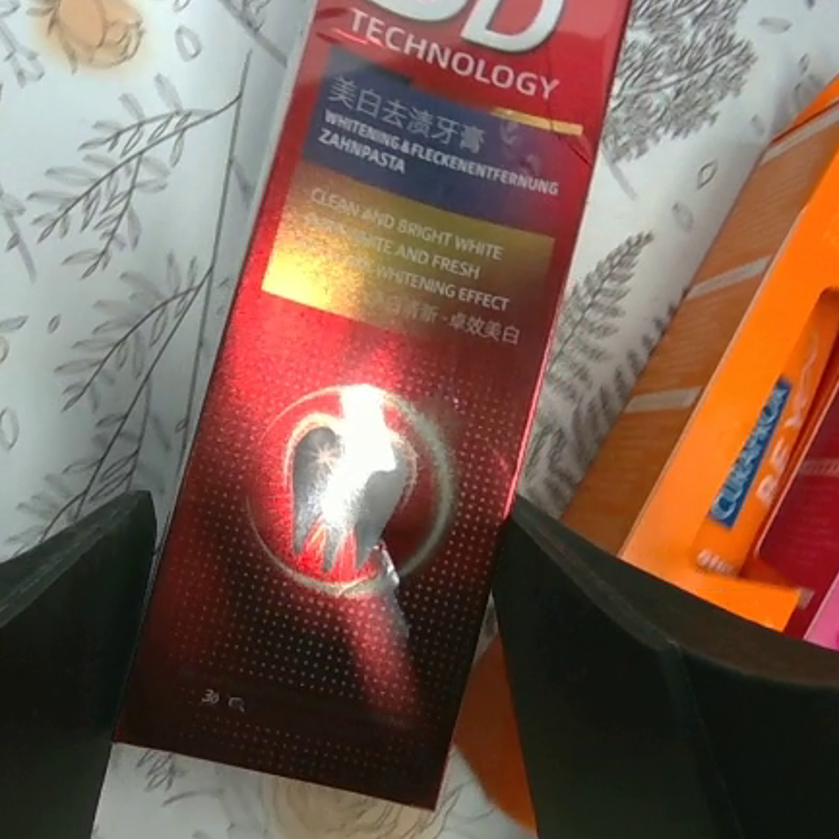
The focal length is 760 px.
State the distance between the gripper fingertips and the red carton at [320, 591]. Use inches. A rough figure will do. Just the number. 1
